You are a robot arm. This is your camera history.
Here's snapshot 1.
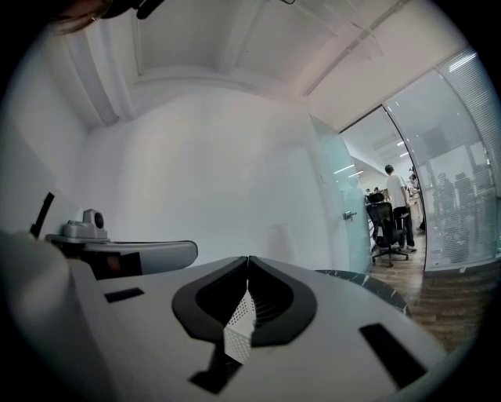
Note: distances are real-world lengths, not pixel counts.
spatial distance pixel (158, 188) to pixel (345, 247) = 1833 millimeters
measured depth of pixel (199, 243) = 648 millimeters
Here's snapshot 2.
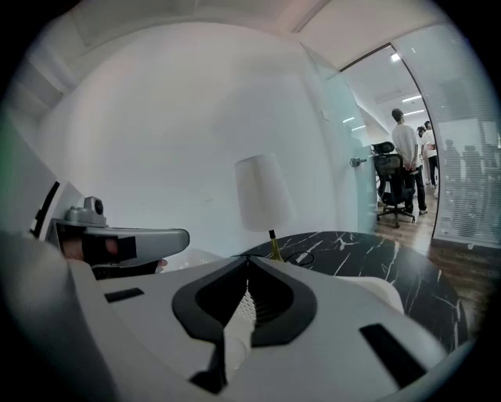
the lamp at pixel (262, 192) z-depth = 256 millimeters
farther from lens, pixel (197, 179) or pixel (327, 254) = pixel (197, 179)
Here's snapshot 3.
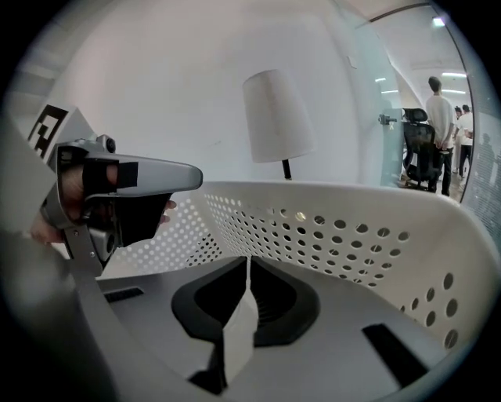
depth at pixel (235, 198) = 159 millimeters
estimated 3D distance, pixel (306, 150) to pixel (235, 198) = 156 millimeters
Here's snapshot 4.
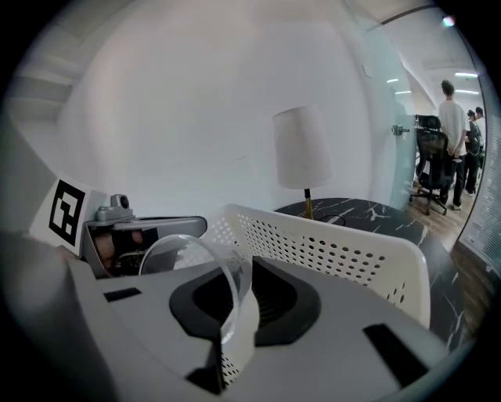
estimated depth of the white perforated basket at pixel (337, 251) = 131 millimeters
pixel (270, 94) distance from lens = 403 millimeters
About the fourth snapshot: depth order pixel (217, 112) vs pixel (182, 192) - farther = pixel (182, 192)
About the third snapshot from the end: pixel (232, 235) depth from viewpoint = 532 millimeters
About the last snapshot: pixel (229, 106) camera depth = 405 millimeters
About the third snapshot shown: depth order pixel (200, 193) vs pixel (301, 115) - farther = pixel (200, 193)
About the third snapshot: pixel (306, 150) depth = 198 millimeters
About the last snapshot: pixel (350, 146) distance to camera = 529 millimeters
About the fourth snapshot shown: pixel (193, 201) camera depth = 518 millimeters
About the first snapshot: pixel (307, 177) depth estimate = 1101 millimeters
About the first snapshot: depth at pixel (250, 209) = 812 millimeters
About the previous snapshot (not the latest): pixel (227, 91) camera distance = 364 millimeters
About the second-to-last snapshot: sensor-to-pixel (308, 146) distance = 198 millimeters
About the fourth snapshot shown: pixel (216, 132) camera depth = 436 millimeters
